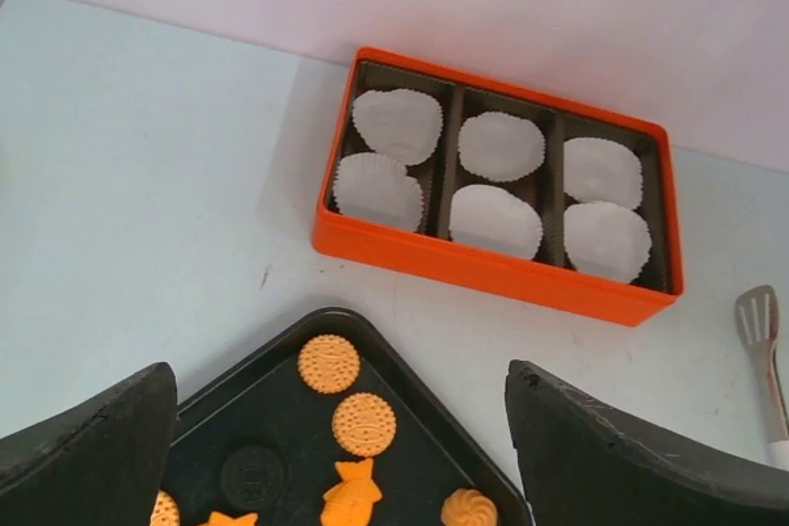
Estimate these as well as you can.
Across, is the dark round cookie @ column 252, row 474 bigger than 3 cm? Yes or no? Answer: Yes
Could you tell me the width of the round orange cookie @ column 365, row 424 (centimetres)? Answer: 4.8
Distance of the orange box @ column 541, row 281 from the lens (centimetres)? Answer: 47.4
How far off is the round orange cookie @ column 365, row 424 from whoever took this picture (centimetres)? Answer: 43.0
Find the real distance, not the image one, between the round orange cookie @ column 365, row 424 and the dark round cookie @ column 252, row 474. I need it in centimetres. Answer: 9.1
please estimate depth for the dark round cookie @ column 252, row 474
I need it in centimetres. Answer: 39.9
